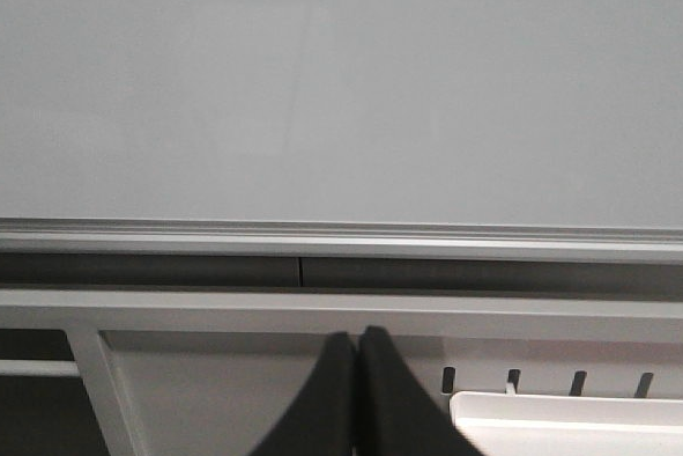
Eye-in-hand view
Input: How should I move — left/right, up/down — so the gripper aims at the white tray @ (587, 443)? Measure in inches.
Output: 5.9 in right; 7.8 in down
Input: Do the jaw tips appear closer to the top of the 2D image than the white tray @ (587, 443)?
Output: yes
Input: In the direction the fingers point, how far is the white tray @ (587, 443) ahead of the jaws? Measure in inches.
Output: 7.8 in
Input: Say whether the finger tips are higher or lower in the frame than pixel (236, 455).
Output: higher
